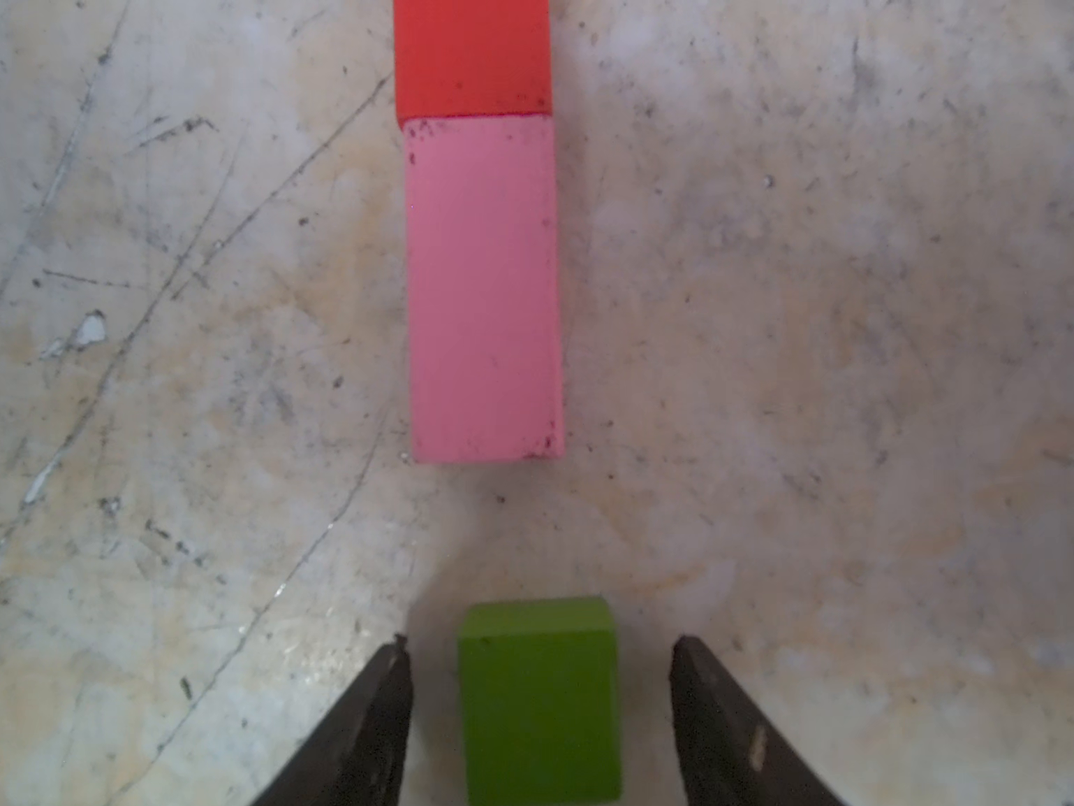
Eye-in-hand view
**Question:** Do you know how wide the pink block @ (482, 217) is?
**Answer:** 0.028 m.

